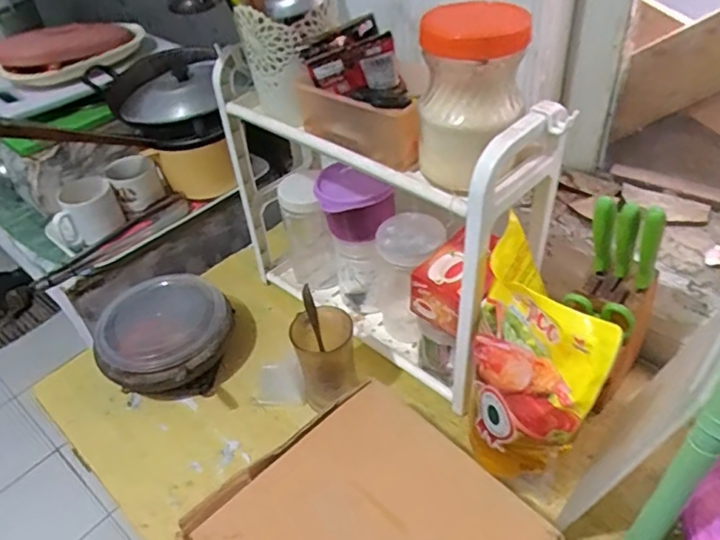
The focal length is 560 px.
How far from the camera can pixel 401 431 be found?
0.608 meters

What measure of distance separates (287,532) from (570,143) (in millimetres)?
611

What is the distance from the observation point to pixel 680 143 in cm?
73.1

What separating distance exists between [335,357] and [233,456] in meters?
0.182

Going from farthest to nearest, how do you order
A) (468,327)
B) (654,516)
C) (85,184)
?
(85,184)
(468,327)
(654,516)

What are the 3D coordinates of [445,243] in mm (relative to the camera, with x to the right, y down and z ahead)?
(107, -34, 705)

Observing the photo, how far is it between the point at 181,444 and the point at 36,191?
56.0 cm

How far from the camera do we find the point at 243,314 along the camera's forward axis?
88.1cm

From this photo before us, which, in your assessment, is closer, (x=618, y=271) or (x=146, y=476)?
(x=618, y=271)

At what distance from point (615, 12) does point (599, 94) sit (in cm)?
10.4

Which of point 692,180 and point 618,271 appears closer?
point 618,271

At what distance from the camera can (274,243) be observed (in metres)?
1.035

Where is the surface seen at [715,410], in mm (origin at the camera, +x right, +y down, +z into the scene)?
(226, 89, 358)

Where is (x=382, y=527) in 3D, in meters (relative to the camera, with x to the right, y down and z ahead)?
(0.022, 0.250, 0.547)

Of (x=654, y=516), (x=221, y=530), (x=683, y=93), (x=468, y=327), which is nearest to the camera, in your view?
(x=654, y=516)

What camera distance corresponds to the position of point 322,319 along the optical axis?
0.703m

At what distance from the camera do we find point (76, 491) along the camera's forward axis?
5.039 feet

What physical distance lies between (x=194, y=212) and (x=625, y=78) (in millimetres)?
716

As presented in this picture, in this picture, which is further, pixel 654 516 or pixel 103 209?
pixel 103 209

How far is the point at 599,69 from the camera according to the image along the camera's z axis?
727 mm

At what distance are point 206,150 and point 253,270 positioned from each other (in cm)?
23.4

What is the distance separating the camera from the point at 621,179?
801 mm

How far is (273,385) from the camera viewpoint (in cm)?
76.5
